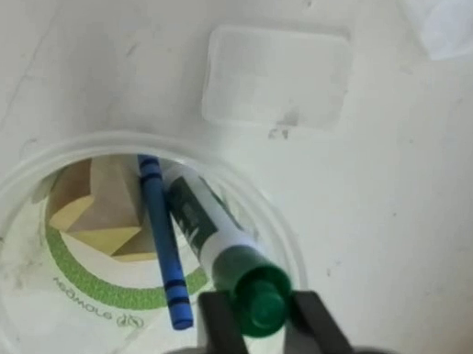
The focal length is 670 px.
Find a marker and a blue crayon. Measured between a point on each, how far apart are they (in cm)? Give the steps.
Marker: pixel (245, 274), depth ≈ 17.0 cm
Blue crayon: pixel (148, 161), depth ≈ 26.6 cm
Difference across the image ≈ 4.7 cm
Depth difference = 26.6 − 17.0 = 9.6 cm
Distance = √(difference across the image² + depth difference²) = √(4.7² + 9.6²) = 10.7 cm
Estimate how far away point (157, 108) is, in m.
0.271
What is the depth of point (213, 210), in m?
0.216
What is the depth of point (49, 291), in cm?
30.7
